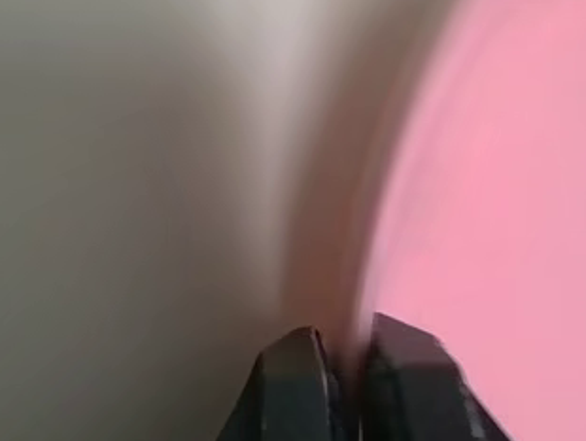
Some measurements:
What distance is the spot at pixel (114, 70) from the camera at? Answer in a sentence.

From where the picture was taken, the spot at pixel (114, 70) is about 94 mm away.

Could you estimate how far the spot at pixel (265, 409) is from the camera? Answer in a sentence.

The distance from the camera to the spot at pixel (265, 409) is 71 mm.

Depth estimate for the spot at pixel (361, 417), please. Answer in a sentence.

In camera coordinates, the spot at pixel (361, 417) has a depth of 79 mm.

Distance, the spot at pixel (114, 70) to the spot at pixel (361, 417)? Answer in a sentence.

The distance of the spot at pixel (114, 70) from the spot at pixel (361, 417) is about 51 mm.

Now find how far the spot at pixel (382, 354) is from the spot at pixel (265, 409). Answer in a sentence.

The distance from the spot at pixel (265, 409) to the spot at pixel (382, 354) is 16 mm.

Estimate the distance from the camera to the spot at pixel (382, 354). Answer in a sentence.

Looking through the camera, the spot at pixel (382, 354) is about 81 mm away.

